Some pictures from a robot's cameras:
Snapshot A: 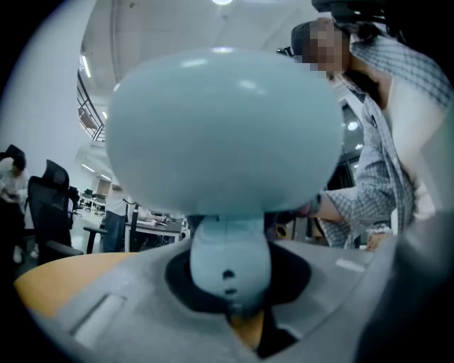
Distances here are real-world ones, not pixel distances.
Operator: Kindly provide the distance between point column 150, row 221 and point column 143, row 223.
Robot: 0.24 m.
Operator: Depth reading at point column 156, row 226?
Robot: 1.33 m.
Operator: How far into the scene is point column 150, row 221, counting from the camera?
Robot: 1.48 m.
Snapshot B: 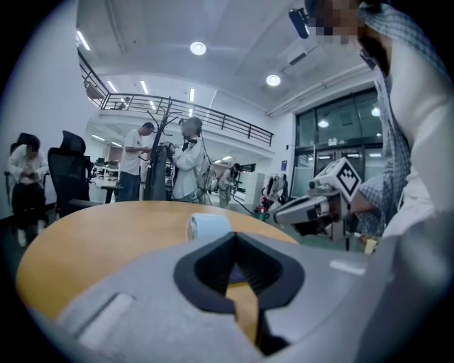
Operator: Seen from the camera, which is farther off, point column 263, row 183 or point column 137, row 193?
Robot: Point column 263, row 183.
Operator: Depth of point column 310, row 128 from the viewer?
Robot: 3.32 m.
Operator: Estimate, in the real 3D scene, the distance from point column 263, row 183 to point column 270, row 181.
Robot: 0.77 m.
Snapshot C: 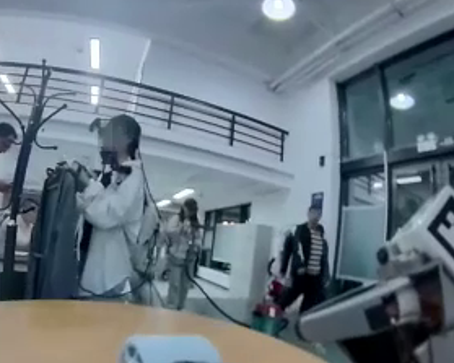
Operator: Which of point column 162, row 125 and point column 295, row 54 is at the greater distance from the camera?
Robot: Point column 295, row 54.
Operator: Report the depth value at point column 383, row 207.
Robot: 3.60 m.
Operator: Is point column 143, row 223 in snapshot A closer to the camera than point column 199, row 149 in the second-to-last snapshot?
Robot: Nope.
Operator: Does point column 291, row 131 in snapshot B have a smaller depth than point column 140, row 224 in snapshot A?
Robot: Nope.
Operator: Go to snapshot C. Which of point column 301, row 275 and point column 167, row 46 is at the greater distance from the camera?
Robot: Point column 167, row 46.
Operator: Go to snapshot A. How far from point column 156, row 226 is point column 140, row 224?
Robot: 0.23 m.
